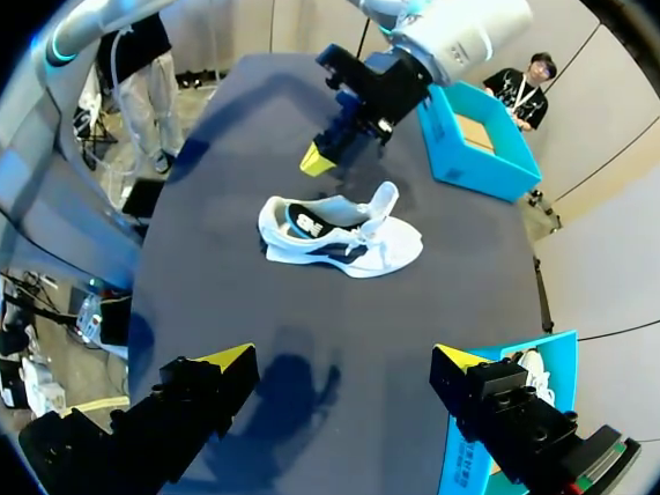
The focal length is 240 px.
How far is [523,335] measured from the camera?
43.5 centimetres

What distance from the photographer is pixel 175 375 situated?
0.198ft

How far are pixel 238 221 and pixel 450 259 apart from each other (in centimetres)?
44.4

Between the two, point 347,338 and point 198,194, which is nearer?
point 347,338

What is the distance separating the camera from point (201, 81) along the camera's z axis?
5.742 feet

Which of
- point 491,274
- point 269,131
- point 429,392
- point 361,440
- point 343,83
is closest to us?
point 343,83

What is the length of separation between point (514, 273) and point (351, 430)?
537mm

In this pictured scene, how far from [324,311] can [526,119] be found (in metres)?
1.85

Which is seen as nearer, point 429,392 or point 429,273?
point 429,392

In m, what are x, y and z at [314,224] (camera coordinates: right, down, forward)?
(-0.024, -0.036, 0.391)

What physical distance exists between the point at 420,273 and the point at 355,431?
328mm

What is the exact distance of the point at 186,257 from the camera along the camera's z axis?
41.0 cm

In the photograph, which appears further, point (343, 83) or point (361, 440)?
point (361, 440)

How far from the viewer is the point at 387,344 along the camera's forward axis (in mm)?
401

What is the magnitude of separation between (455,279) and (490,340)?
6.59 inches

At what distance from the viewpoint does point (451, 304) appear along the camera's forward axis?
0.44 m

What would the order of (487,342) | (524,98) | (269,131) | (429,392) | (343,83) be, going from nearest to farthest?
(343,83) < (429,392) < (487,342) < (269,131) < (524,98)

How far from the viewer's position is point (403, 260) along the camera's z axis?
1.363ft

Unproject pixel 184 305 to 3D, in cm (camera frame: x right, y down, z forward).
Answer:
(-26.6, 10.2, 37.7)

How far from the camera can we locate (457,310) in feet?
1.44

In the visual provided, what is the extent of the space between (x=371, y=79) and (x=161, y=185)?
3.524 ft

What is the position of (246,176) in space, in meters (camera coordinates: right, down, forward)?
(-0.180, -0.154, 0.488)

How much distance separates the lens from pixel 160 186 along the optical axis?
892 millimetres
